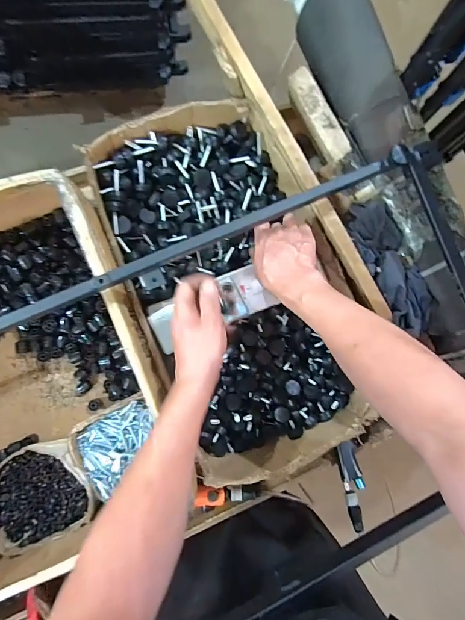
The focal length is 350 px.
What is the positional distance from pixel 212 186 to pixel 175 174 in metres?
0.067

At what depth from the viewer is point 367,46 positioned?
0.540 meters

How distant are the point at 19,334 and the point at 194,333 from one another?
14.79 inches

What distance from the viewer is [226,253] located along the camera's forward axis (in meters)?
0.639

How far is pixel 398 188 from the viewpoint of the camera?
0.550m

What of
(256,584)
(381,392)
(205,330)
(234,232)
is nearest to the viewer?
(381,392)

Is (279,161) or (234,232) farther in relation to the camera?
(279,161)

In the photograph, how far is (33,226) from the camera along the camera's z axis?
59.8 cm

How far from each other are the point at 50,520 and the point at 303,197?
64.0cm

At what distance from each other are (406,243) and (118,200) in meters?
0.473

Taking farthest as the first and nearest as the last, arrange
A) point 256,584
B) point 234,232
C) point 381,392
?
1. point 256,584
2. point 234,232
3. point 381,392

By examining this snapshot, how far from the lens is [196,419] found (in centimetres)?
42.8

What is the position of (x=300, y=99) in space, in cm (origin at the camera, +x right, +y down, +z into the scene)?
(11.8, -36.4, 60.5)

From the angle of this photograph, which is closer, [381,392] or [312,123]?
[381,392]

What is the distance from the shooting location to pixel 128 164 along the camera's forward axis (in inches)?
22.65

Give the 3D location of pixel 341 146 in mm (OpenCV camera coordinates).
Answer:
(186, -279, 595)

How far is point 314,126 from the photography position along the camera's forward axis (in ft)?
1.987

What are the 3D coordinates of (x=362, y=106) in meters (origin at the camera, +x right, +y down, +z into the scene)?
(0.206, -0.323, 0.553)

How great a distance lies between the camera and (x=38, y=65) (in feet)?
3.563

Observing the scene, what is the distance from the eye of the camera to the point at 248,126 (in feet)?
2.075

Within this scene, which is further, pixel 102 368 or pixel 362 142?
pixel 102 368

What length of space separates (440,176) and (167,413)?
0.538 metres

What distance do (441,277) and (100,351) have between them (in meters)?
0.579
